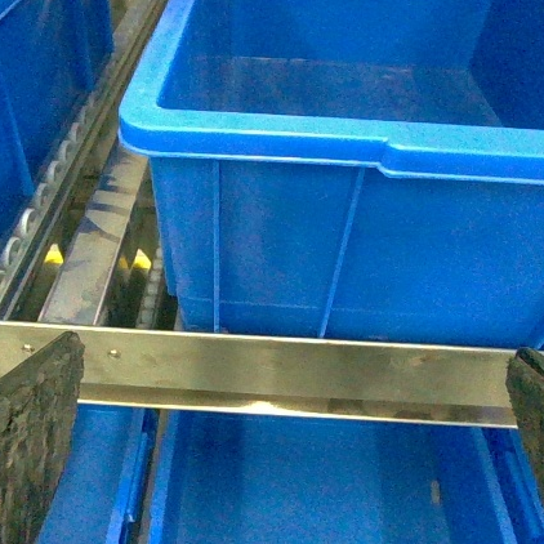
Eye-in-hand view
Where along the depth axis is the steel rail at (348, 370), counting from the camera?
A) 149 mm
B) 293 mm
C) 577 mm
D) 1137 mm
B) 293 mm

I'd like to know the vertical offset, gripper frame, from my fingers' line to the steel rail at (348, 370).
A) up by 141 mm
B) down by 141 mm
B) down by 141 mm

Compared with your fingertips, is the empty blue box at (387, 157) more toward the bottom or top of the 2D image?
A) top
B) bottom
A) top

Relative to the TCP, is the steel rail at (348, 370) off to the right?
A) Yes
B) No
A) Yes

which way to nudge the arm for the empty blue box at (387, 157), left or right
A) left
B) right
B) right

